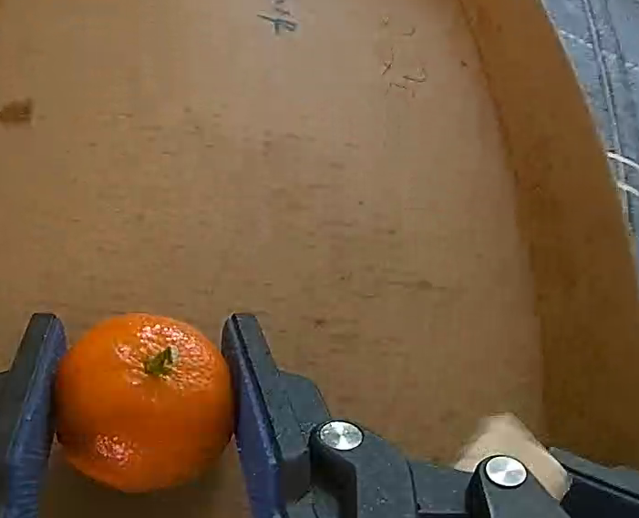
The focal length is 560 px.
If you measured from the camera, would the spot at <468, 426> or the spot at <233, 428> be closer?
The spot at <233, 428>
Is the spot at <83, 273> further away from the camera than the spot at <464, 365>?
No
Tell me the distance from the camera to the spot at <32, 199>. Measure in millimeters. A rough figure will do. Say it as you would aloud.
One hundred twenty-nine millimetres
Is the spot at <592, 360> further away from the camera than the spot at <262, 52>?
No
